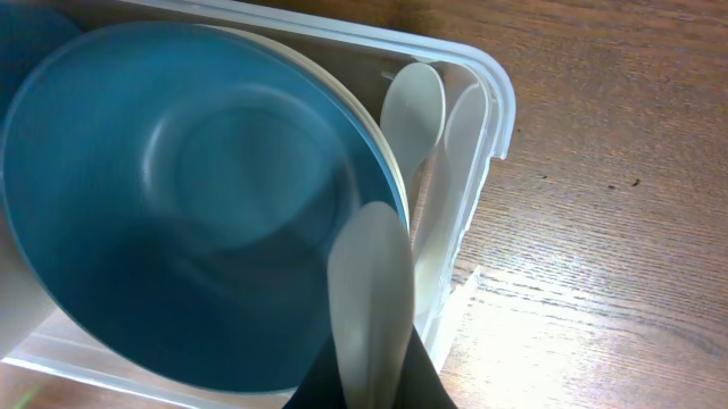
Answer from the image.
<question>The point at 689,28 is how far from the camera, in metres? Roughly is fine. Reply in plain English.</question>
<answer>The camera sees the point at 689,28 at a depth of 0.17 metres.</answer>
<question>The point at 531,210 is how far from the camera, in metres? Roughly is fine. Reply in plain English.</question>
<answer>The camera sees the point at 531,210 at a depth of 0.22 metres.</answer>
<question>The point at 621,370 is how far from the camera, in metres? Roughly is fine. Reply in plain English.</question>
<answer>The camera sees the point at 621,370 at a depth of 0.26 metres.</answer>
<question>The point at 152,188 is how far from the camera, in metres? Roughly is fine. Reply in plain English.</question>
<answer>The camera sees the point at 152,188 at a depth of 0.21 metres.</answer>
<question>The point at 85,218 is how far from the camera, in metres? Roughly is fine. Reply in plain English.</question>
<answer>The camera sees the point at 85,218 at a depth of 0.18 metres.</answer>
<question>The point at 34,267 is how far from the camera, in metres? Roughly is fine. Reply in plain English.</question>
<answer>The camera sees the point at 34,267 at a depth of 0.17 metres.</answer>
